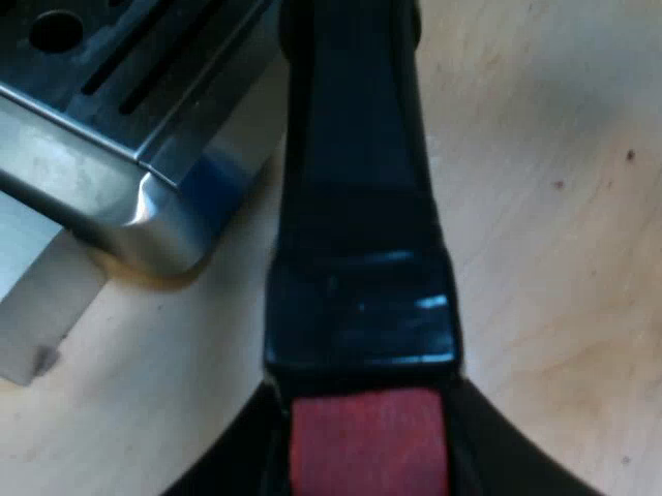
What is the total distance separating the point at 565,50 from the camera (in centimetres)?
31.5

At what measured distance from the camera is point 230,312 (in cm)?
25.4

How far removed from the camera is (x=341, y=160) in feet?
0.313

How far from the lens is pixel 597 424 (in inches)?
9.59

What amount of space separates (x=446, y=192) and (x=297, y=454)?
0.213m

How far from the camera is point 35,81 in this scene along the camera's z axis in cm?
22.1

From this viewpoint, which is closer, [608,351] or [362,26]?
[362,26]

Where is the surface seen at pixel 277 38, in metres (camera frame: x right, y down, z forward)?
(-0.023, -0.086, 0.241)

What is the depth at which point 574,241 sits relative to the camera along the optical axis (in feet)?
0.898

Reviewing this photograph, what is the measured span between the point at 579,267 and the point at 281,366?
217 millimetres

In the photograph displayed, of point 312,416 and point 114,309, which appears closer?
point 312,416

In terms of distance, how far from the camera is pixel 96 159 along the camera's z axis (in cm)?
21.3

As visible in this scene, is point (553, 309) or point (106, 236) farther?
point (553, 309)

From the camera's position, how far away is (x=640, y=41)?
1.047ft

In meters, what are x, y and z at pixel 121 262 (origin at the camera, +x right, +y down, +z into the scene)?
(-0.088, 0.000, 0.255)

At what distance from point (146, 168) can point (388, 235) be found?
147 millimetres

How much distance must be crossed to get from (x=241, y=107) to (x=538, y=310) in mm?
144
